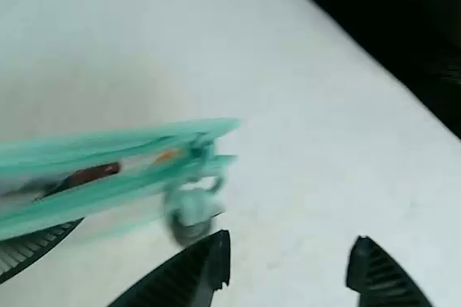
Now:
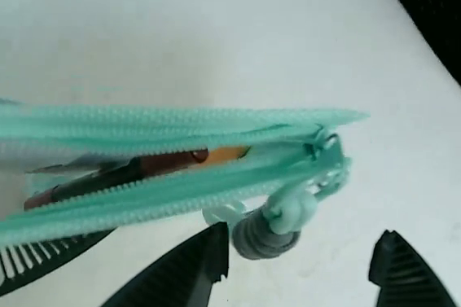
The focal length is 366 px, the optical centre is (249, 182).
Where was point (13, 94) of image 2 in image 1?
out of view
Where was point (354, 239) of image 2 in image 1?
[312, 228]
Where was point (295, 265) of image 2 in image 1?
[260, 259]
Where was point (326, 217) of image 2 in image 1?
[284, 213]
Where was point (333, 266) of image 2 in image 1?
[296, 255]
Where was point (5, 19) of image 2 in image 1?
out of view
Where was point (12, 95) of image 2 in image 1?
out of view
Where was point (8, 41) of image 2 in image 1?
out of view
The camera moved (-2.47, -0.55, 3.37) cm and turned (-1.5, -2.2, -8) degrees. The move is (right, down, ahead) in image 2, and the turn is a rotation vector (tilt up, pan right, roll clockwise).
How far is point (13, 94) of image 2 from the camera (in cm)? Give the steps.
Match in image 1: out of view, so can't triangulate
Estimated depth: about 28.3 cm
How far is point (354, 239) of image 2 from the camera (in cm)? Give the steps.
Match in image 1: (312, 228)
Lens distortion: small
Without the rotation = (312, 228) rotated by (1.5, 2.2, 8) degrees = (320, 228)
Shift in x = 320 - 354 = -34 px
Pixels from centre = 320 - 249 = 71 px
Depth = (focal length * move right - pixels from centre * move ahead) / shift = (366 * (-2.47) - 71 * 3.37) / (-34) = (-904.02 - 239.27) / (-34) = -1143.29 / (-34) = 33.6 cm
